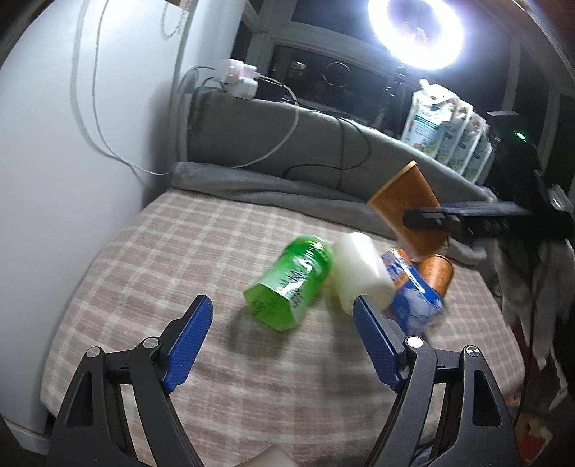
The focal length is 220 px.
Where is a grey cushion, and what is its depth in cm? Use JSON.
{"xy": [257, 129], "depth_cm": 39.6}
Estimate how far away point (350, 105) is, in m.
1.014
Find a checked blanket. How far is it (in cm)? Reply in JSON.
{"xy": [180, 252], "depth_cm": 28.6}
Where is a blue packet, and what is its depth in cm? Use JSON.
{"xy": [413, 298], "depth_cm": 24.5}
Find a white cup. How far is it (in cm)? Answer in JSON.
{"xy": [359, 273], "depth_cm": 24.9}
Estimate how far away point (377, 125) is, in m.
0.465
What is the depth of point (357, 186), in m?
0.448
